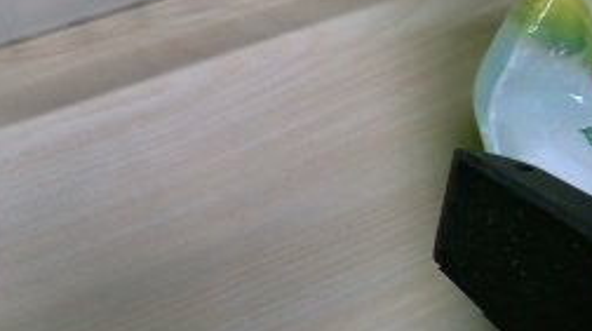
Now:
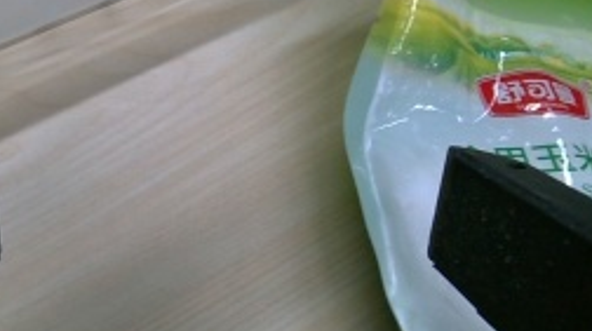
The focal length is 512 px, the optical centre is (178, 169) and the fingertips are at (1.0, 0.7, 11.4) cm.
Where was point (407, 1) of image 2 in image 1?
out of view
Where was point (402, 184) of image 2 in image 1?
[525, 152]
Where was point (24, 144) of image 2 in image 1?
[173, 83]
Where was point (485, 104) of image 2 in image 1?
out of view
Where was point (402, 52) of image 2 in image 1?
[538, 32]
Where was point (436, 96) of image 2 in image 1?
[561, 78]
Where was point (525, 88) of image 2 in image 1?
out of view
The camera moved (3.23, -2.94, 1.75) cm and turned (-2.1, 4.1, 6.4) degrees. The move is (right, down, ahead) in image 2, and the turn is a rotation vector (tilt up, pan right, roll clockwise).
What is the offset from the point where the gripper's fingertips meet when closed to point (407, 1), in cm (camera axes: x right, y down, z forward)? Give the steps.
Same point in image 1: out of view, so can't triangulate
Depth ≈ 16.1 cm
Right of the camera = (x − centre x) × depth / focal length = (407 − 178) × 16.1 / 512 = 7.2 cm
Down from the camera = (y − centre y) × depth / focal length = (1 − 169) × 16.1 / 512 = -5.3 cm
From the fingertips = (right, down, depth) − fingertips = (7.2, -5.3, 16.1) − (1.0, 0.7, 11.4) = (6.2, -6.0, 4.7) cm
Would the fingertips close on that exact spot? no
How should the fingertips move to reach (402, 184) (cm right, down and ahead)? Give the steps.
Same point in image 1: (525, 152)
Lens distortion: small
Corrected for the turn = (525, 152) rotated by (2.1, -4.1, -6.4) degrees = (470, 99)
Disparity in y = 99 − 184 = -85 px
Pixels from centre = 99 − 169 = -70 px
Depth = (focal length × move down − pixels from centre × move ahead) / disparity = (512 × (-2.94) − (-70) × 1.75) / (-85) = (-1505.28 − (-122.5)) / (-85) = -1382.78 / (-85) = 16.3 cm
Right of the camera = (x − centre x) × depth / focal length = (402 − 178) × 16.3 / 512 = 7.1 cm
Down from the camera = (y − centre y) × depth / focal length = (184 − 169) × 16.3 / 512 = 0.5 cm
From the fingertips = (right, down, depth) − fingertips = (7.1, 0.5, 16.3) − (1.0, 0.7, 11.4) = (6.1, -0.2, 4.9) cm
Would the fingertips close on that exact spot? no
